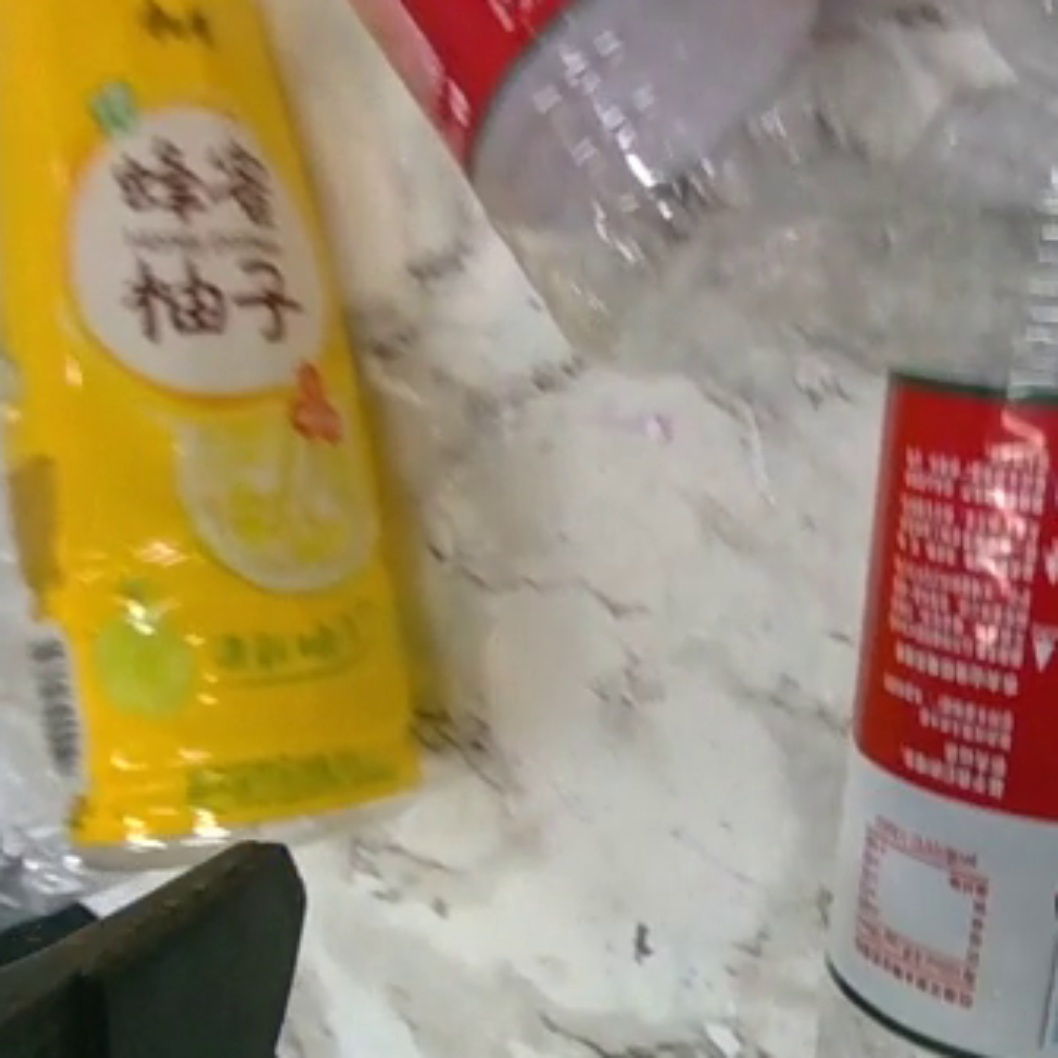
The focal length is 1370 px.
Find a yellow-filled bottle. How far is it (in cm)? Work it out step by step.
Position in the image: (187, 427)
Edges: (7, 408), (347, 354)
Span in pixels = √((347 − 7)² + (408 − 354)²) = 344 px
Real span ≈ 6.1 cm
Distance = focal length × real span ÷ span in pixels = 1370 × 6.1 ÷ 344 = 24.3 cm
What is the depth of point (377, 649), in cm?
26.6
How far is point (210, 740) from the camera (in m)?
0.242
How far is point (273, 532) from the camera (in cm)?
24.8
